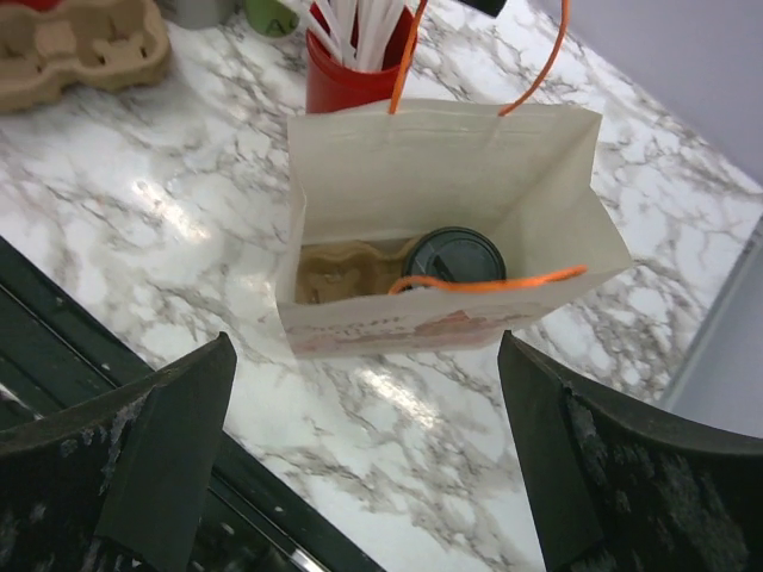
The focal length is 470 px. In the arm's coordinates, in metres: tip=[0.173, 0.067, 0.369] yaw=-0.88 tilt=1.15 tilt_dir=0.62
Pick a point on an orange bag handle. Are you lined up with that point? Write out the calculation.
Orange bag handle: at (509, 107)
Going straight down, the gripper lands at: (331, 399)
Gap right in the image ~ 0.101 m
Gap up in the image ~ 0.167 m
Image right, in the arm's axes = (cos(yaw), sin(yaw)) = (cos(-0.88), sin(-0.88)) = (0.637, -0.771)
Image up, in the arm's axes = (-sin(yaw), cos(yaw)) = (0.771, 0.637)
Move = gap right * image right + gap up * image up = 0.101 * (0.637, -0.771) + 0.167 * (0.771, 0.637) = (0.193, 0.029) m
Target = tip + move = (0.173, 0.067) + (0.193, 0.029) = (0.366, 0.096) m
Distance to move = sqrt(0.193**2 + 0.029**2) = 0.195 m
Lined up (within 0.02 m)? 0.195 >= 0.02, so no
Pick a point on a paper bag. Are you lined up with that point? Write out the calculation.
Paper bag: at (377, 175)
Going straight down, the gripper lands at: (331, 399)
Gap right in the image ~ 0.027 m
Gap up in the image ~ 0.155 m
Image right, in the arm's axes = (cos(yaw), sin(yaw)) = (cos(-0.88), sin(-0.88)) = (0.637, -0.771)
Image up, in the arm's axes = (-sin(yaw), cos(yaw)) = (0.771, 0.637)
Move = gap right * image right + gap up * image up = 0.027 * (0.637, -0.771) + 0.155 * (0.771, 0.637) = (0.137, 0.078) m
Target = tip + move = (0.173, 0.067) + (0.137, 0.078) = (0.310, 0.145) m
Distance to move = sqrt(0.137**2 + 0.078**2) = 0.158 m
Lined up (within 0.02 m)? 0.158 >= 0.02, so no
